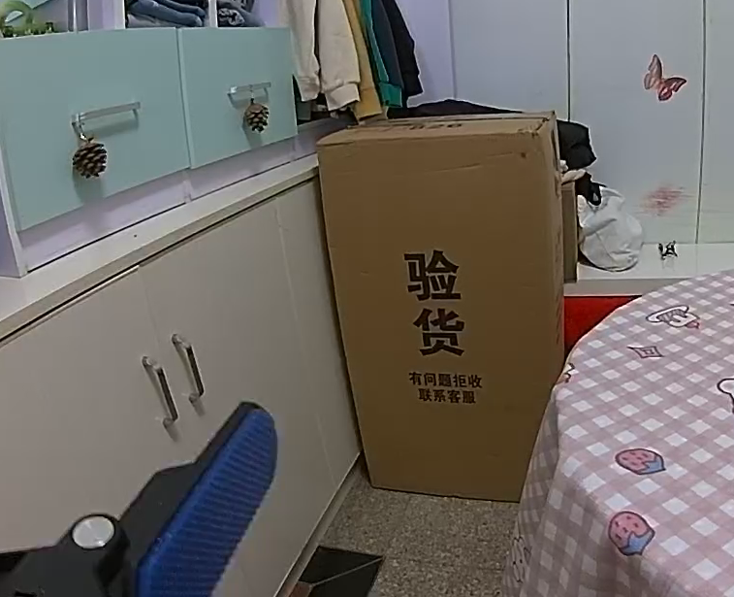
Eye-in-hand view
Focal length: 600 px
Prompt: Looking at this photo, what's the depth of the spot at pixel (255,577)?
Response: 38.4 inches

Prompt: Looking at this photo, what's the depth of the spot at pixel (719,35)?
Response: 52.3 inches

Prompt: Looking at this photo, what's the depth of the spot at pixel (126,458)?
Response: 28.1 inches

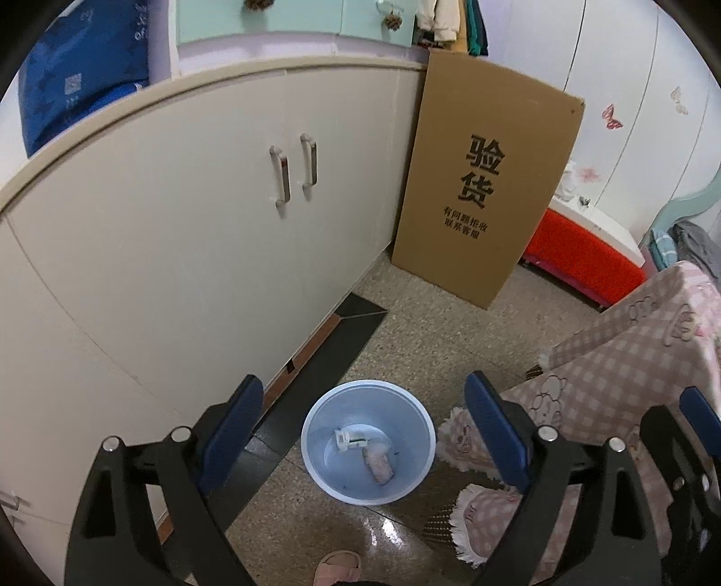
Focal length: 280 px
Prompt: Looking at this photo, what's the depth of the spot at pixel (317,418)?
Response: 20.1 inches

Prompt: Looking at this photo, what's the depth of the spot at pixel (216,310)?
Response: 15.7 inches

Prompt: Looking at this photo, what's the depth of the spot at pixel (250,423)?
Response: 3.7 inches

